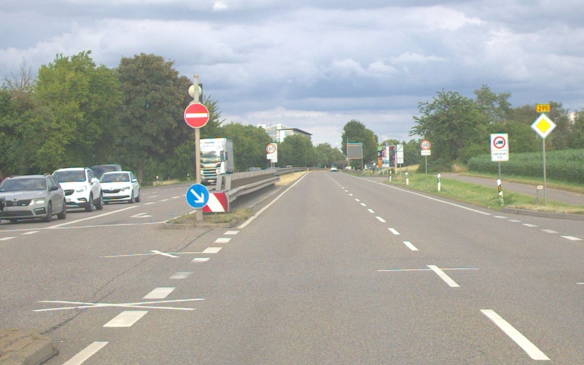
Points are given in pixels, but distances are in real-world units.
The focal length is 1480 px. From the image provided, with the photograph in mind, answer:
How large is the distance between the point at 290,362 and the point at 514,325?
3180 mm

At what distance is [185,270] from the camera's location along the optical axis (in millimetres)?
21395

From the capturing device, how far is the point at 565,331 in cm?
1347

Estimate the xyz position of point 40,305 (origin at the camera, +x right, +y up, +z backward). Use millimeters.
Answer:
(-2761, -1345, -16342)

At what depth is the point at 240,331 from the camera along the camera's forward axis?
13.5 m

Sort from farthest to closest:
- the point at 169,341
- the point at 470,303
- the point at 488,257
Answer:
the point at 488,257
the point at 470,303
the point at 169,341

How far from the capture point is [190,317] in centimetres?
1490

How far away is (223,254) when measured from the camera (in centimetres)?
2537

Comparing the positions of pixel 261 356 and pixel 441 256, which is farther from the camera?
pixel 441 256

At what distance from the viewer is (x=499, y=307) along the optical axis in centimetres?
1574

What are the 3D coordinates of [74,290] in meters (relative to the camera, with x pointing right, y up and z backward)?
(-2.69, -1.32, -18.36)

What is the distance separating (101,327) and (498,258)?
1156 centimetres

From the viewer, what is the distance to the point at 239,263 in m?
23.2

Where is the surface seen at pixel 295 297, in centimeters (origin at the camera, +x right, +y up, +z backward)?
(4, -131, -1698)

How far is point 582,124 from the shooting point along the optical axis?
46.0 metres

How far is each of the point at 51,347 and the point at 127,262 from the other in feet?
39.3

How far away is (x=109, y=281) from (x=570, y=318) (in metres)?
7.17

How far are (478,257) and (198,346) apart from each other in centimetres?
1243

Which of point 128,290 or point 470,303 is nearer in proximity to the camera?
point 470,303

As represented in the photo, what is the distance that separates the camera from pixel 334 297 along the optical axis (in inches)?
671

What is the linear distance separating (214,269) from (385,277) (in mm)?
2756

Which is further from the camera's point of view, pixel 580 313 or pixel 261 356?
pixel 580 313

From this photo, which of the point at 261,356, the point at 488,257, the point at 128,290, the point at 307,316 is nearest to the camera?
the point at 261,356
